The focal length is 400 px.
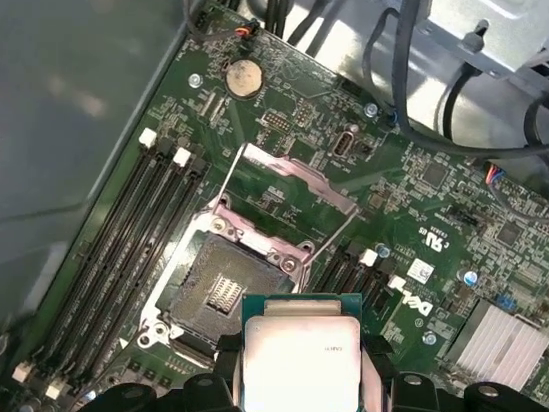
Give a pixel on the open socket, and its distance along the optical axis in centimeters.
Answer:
(222, 289), 23.4 centimeters

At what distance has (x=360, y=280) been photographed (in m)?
0.23

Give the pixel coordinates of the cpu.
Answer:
[302,364]

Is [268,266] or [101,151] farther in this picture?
[268,266]

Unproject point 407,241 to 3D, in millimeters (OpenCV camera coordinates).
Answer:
(80, 21, 236)

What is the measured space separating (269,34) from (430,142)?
0.361 feet

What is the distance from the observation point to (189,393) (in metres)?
0.10

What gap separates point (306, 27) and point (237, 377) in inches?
7.83

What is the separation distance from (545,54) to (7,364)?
1.175 ft

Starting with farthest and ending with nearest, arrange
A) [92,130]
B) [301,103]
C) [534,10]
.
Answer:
[301,103] → [92,130] → [534,10]

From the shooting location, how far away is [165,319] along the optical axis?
23.2 cm

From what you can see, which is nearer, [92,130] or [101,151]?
[92,130]

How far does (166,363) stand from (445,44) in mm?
224

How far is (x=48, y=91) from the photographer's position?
0.14 meters

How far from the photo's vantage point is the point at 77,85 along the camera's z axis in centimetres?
15.3

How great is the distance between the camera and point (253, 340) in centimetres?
14.0

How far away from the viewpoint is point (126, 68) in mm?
183

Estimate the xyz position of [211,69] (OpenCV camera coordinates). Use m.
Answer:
(-0.036, -0.078, 0.224)

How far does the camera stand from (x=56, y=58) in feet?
0.43
